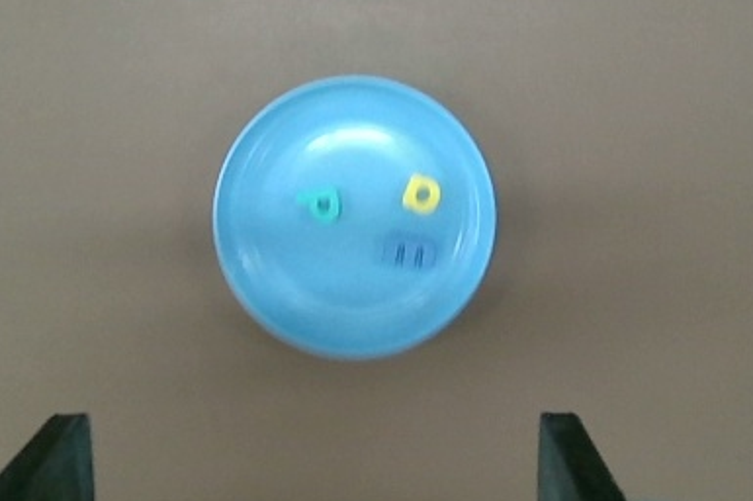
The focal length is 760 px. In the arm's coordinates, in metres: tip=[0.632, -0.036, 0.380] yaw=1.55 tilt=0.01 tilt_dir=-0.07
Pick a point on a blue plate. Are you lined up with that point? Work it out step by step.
Blue plate: at (353, 204)
Going straight down, the gripper lands at: (352, 176)
Gap right in the image ≈ -0.001 m
Gap up in the image ≈ -0.020 m
Image right, in the arm's axes = (cos(yaw), sin(yaw)) = (cos(1.55), sin(1.55)) = (0.021, 1.000)
Image up, in the arm's axes = (-sin(yaw), cos(yaw)) = (-1.000, 0.021)
Move = gap right · image right + gap up · image up = -0.001 · (0.021, 1.000) + (-0.020) · (-1.000, 0.021) = (0.020, -0.001) m
New position = tip + move = (0.632, -0.036) + (0.020, -0.001) = (0.652, -0.037) m
Distance to move = √(0.020² + (-0.001)²) = 0.02002 m
Lined up (within 0.02 m)? 0.02002 ≥ 0.02, so no
